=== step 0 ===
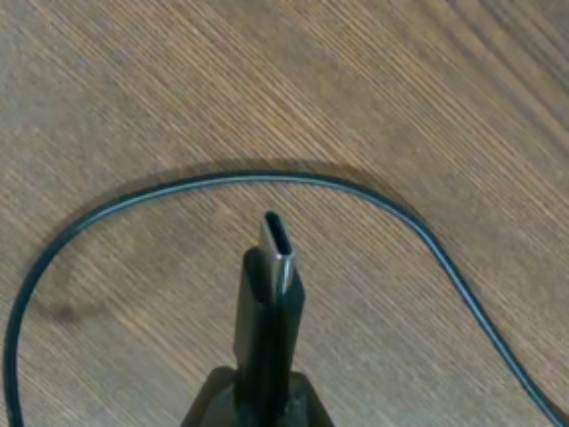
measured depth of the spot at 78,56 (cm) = 24
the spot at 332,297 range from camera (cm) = 26
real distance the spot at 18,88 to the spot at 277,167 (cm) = 10
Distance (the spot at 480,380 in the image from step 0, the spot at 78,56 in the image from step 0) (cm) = 21
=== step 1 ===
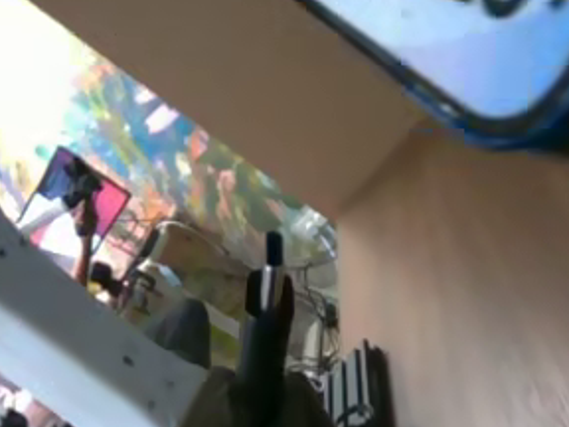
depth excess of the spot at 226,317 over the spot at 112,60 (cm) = 178
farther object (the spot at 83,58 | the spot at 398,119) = spot at 83,58
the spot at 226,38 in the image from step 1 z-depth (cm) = 81
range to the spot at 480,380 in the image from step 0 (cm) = 27
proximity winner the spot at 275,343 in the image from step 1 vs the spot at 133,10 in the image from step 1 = spot at 275,343 in the image from step 1
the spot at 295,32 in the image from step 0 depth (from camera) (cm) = 26
